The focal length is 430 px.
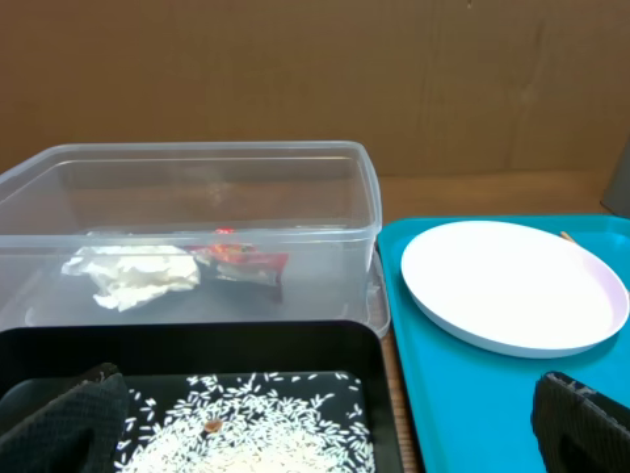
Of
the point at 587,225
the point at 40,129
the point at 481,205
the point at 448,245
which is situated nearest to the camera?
the point at 448,245

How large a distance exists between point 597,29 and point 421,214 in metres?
0.34

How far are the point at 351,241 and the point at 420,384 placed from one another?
0.11m

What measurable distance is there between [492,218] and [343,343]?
0.27m

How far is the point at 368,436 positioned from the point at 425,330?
109 millimetres

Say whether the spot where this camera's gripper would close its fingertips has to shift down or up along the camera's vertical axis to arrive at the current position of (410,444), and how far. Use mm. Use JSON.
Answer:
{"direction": "down", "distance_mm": 93}

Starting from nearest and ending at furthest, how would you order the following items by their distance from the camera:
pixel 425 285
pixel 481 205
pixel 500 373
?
pixel 500 373 → pixel 425 285 → pixel 481 205

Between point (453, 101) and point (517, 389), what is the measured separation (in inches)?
16.03

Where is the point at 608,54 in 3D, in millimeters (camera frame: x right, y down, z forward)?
(390, -242, 547)

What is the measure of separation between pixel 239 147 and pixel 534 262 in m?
0.31

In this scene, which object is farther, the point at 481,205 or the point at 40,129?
the point at 40,129

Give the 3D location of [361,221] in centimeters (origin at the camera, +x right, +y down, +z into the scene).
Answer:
(4.1, -1.3, 37.4)

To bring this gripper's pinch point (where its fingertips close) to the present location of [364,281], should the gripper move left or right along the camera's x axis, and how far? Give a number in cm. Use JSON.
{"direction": "right", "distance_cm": 3.2}

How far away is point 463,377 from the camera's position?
0.975ft

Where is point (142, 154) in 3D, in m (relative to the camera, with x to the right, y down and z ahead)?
(-0.173, -0.082, 0.435)

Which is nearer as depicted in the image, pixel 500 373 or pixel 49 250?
pixel 49 250

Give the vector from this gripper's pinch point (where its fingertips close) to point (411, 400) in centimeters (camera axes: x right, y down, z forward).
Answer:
(5.9, 7.0, 17.4)

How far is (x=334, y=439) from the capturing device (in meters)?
0.26

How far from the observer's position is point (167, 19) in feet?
1.68

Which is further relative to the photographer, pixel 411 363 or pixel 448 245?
pixel 448 245

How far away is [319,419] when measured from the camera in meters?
0.27

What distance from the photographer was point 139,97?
0.56m

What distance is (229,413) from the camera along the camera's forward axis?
279 mm

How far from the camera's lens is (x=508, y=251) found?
1.377ft

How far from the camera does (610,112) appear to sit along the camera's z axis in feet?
1.93

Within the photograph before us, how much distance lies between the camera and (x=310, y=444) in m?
0.26

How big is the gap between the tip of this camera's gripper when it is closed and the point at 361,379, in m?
0.21
